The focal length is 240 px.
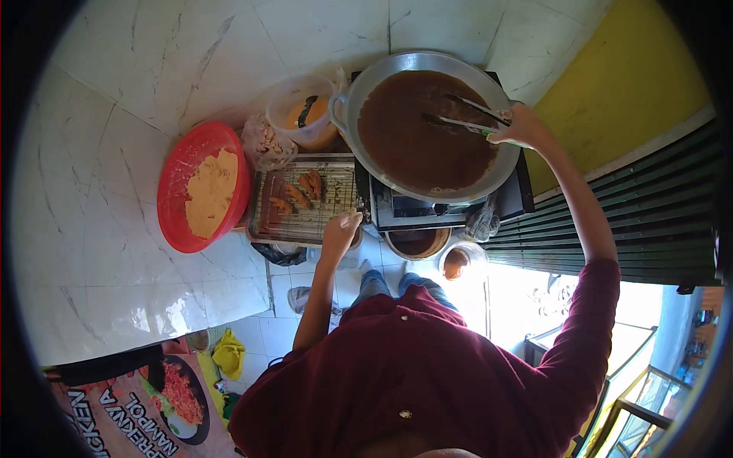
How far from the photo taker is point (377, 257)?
1373 mm

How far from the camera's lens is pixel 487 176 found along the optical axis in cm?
49.0

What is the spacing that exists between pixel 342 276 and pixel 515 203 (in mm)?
1066

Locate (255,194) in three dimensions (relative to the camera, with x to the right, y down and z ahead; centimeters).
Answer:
(-38.9, -10.1, 71.2)

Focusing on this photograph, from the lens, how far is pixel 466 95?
20.72 inches

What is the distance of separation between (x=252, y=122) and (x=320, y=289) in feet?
1.972

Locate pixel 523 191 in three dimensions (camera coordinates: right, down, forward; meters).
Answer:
(0.379, -0.083, 0.500)

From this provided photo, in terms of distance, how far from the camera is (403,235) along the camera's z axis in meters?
1.409

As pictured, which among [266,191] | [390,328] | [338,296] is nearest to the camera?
[390,328]

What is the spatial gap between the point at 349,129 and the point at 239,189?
35.1 centimetres

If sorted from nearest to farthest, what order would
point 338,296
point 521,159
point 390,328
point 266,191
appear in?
point 390,328
point 521,159
point 266,191
point 338,296

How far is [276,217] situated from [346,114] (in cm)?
41.4

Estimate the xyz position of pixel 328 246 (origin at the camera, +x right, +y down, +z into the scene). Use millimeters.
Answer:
(-85, 42, 447)

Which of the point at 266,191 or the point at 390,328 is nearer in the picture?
the point at 390,328

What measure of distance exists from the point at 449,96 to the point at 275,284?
1415mm

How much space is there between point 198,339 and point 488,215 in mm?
1913

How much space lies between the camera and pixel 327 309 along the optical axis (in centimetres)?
43.4

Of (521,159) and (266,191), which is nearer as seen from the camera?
(521,159)

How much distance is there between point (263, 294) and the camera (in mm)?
1319

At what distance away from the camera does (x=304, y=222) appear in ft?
2.344

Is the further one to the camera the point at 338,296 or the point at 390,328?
the point at 338,296

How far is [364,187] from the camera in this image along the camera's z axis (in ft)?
1.770

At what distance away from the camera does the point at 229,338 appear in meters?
1.352
